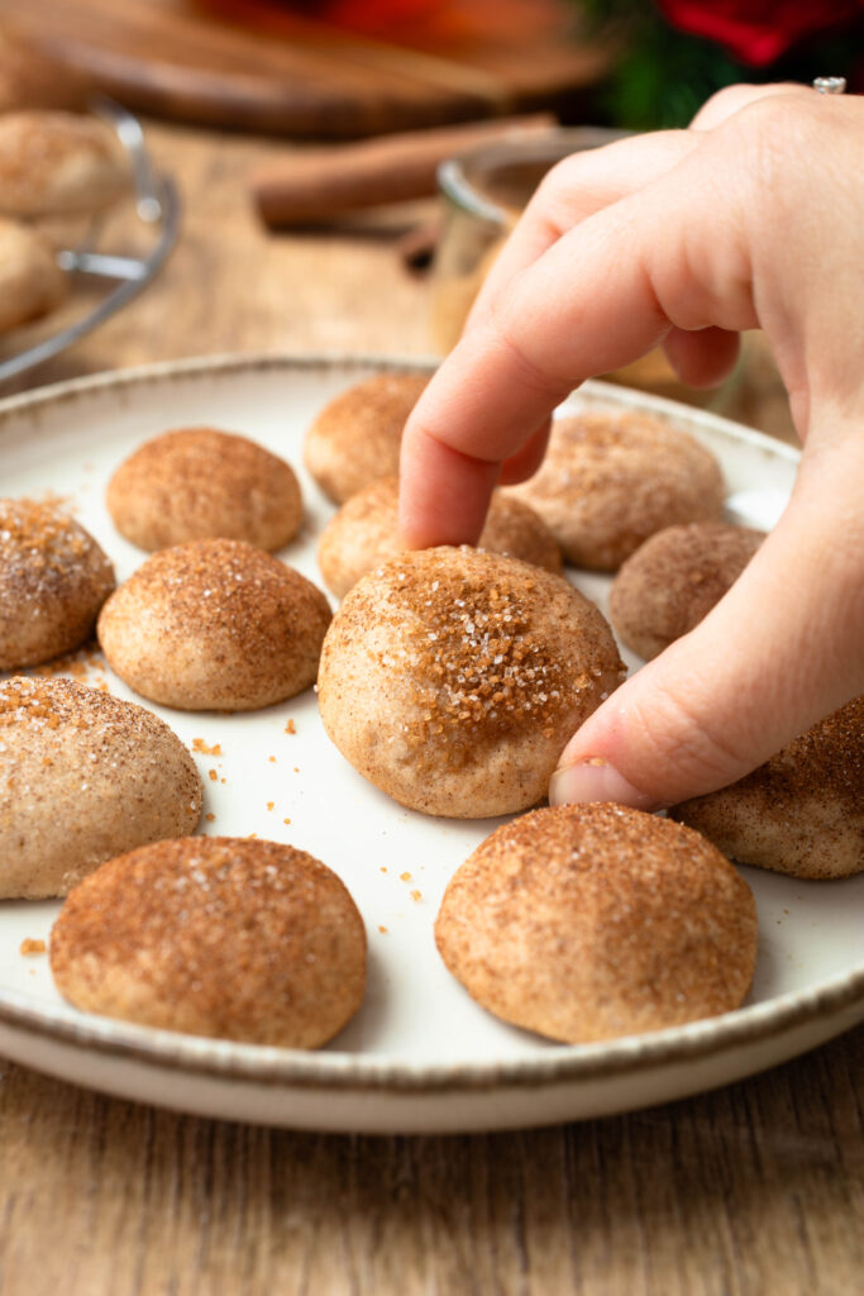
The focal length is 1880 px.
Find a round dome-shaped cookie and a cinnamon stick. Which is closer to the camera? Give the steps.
Round dome-shaped cookie: at (214, 940), depth ~ 23.5 cm
Cinnamon stick: at (373, 170), depth ~ 51.9 cm
Depths: 23.5 < 51.9
Closer to the camera: round dome-shaped cookie
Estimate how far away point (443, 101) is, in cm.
57.2
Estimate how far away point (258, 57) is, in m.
0.59
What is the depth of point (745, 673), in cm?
23.8
